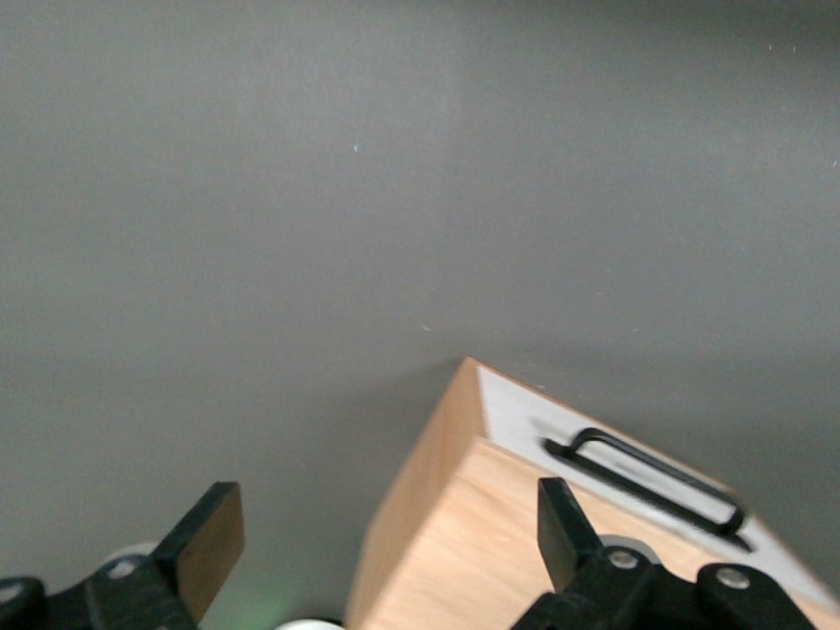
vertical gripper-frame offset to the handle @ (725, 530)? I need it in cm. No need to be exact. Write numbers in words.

thirteen centimetres down

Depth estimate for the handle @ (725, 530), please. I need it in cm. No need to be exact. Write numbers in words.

forty-two centimetres

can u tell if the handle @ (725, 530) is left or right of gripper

right

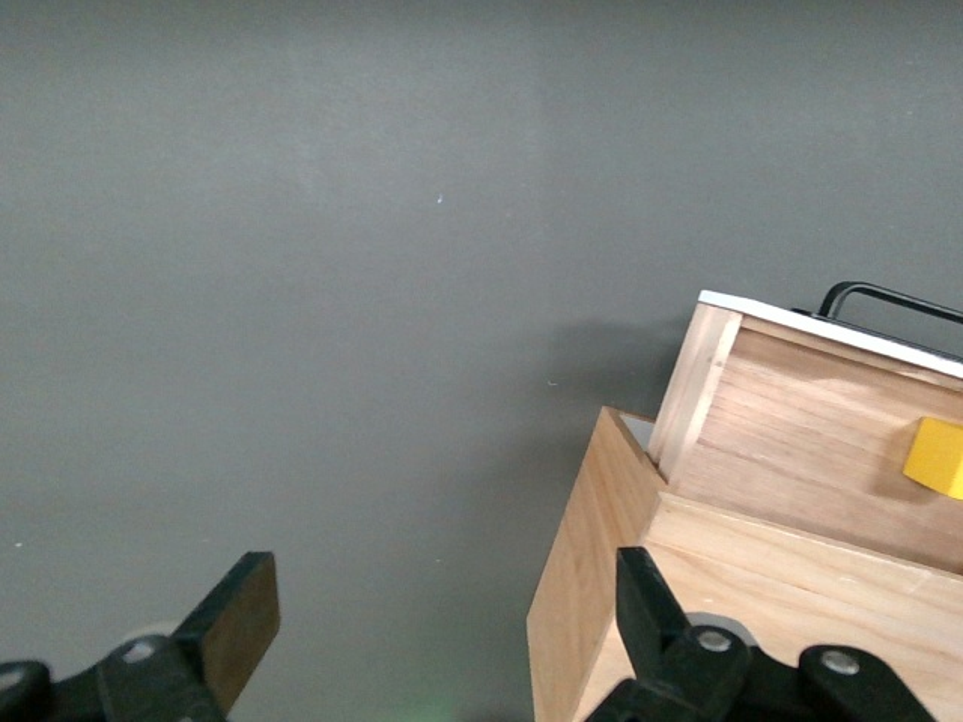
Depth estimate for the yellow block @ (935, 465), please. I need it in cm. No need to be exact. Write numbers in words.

forty-two centimetres

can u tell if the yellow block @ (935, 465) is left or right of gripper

right

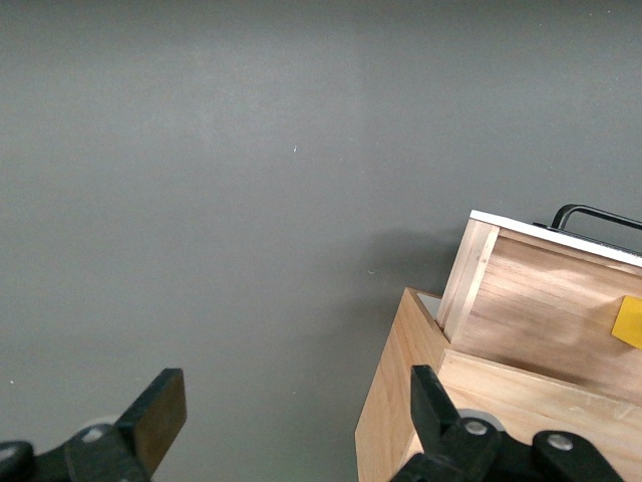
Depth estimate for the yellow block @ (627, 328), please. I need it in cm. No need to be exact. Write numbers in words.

forty-two centimetres

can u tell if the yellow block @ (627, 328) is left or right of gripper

right

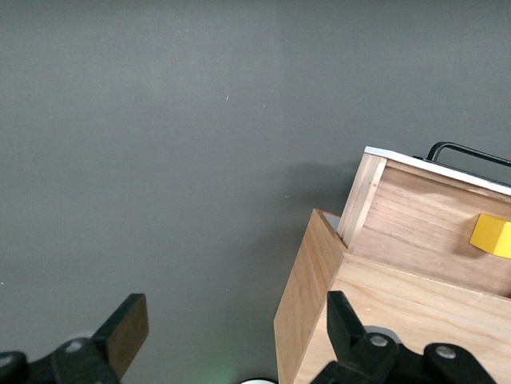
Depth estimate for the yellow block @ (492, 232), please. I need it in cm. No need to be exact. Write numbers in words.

forty-two centimetres

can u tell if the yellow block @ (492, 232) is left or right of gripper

right

